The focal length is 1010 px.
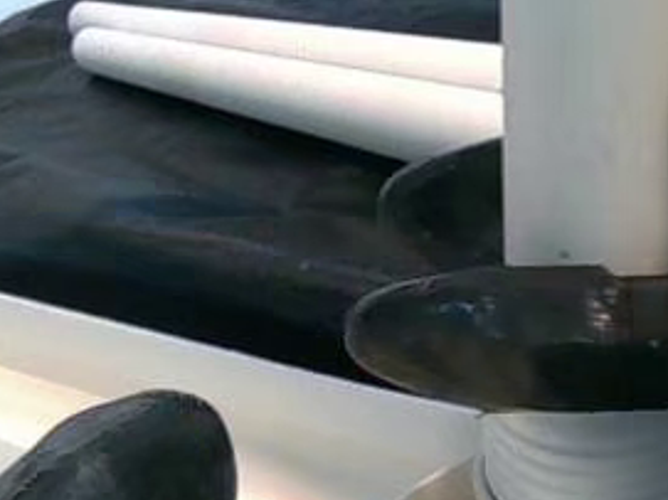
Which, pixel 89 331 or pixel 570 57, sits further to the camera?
pixel 89 331

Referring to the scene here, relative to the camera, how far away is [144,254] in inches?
14.53

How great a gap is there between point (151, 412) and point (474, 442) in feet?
0.50

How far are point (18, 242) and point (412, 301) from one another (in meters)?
0.26

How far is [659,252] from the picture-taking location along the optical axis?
18.5cm

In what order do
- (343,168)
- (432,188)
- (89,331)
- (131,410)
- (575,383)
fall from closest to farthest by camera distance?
(131,410), (575,383), (432,188), (89,331), (343,168)

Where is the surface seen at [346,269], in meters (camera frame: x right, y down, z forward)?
(0.005, 0.007, 0.337)

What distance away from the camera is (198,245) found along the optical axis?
0.36 m

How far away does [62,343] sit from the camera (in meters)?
0.31

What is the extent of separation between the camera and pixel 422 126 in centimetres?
41.8

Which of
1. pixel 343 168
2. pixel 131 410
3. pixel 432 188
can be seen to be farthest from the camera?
pixel 343 168

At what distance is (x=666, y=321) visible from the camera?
166mm

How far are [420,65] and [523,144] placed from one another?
0.25m

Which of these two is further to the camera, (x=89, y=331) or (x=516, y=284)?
(x=89, y=331)

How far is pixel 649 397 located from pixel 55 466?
0.392ft

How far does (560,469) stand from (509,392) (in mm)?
36

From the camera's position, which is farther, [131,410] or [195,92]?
[195,92]

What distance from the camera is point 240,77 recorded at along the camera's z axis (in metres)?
0.47

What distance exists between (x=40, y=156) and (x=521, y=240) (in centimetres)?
32.3

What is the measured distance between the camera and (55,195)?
41.7 cm

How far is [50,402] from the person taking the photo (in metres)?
0.31

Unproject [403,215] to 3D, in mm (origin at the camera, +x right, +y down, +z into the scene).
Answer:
(17, -8, 240)

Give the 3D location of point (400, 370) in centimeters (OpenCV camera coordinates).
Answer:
(1.2, 2.2, 18.1)
